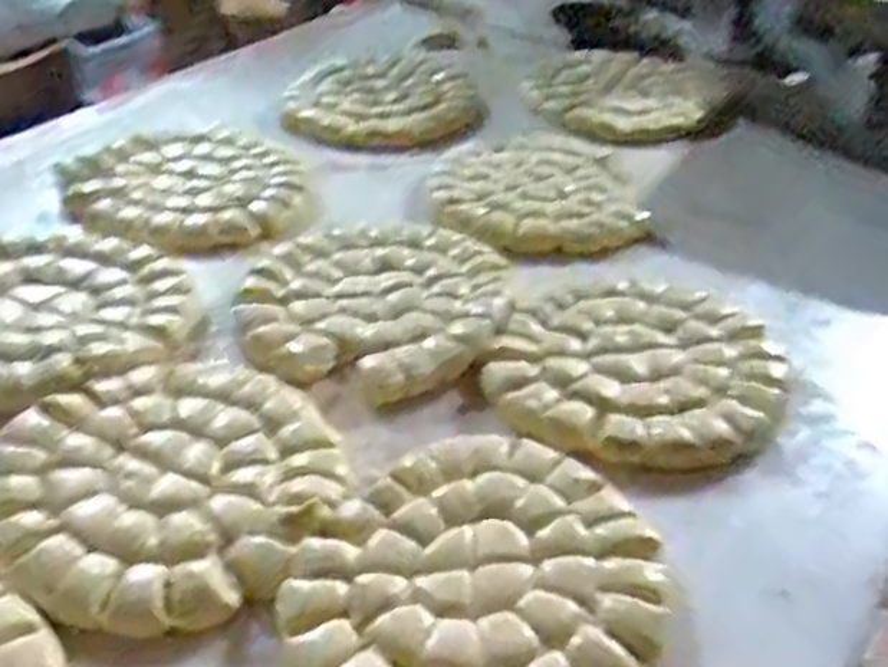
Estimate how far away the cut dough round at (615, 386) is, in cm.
86.5
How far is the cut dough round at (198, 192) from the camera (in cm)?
112.3
